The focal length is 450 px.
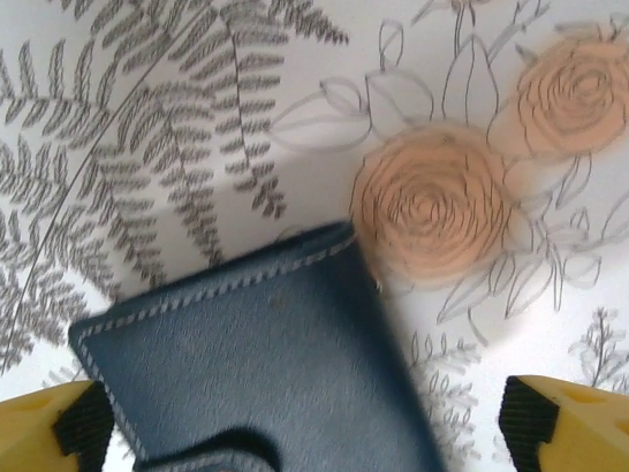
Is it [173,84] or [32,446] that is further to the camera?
[173,84]

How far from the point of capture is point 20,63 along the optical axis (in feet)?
0.369

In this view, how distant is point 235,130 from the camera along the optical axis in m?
0.112

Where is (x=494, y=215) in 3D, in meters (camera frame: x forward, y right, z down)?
(0.113, 0.045, -0.005)

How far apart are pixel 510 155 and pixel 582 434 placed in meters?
0.063

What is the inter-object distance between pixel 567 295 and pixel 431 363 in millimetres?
39

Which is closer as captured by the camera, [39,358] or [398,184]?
[398,184]

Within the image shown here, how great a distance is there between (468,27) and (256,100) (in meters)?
0.052

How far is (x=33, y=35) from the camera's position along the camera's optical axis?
11.0cm

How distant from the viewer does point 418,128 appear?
0.357ft

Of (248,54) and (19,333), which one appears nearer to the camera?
(248,54)

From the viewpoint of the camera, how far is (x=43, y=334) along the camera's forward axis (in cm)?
13.3

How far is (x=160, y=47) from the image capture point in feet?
0.357

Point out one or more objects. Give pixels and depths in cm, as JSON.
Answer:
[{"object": "card holder", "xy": [264, 366], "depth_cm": 10.9}]

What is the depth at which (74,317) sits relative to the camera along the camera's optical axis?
0.130 meters

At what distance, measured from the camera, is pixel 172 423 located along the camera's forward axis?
0.375 feet

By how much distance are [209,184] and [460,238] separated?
66 mm

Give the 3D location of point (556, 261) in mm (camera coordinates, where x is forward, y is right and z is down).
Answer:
(114, 61, 6)
